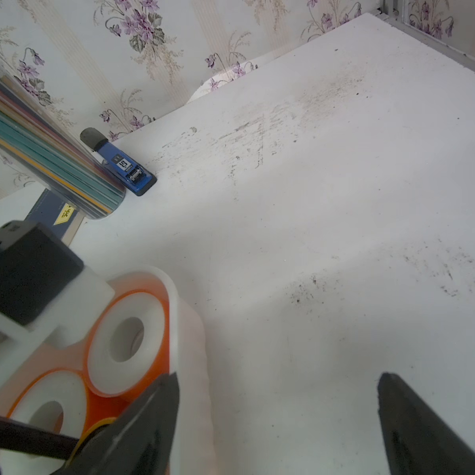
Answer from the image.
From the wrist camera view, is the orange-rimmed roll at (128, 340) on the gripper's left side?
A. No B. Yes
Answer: B
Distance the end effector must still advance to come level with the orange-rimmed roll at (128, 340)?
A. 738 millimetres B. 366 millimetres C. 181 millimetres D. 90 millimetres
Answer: D
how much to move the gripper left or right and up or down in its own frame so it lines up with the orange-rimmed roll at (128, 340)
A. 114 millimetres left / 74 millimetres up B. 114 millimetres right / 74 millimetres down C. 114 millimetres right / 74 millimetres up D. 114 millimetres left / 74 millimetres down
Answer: D
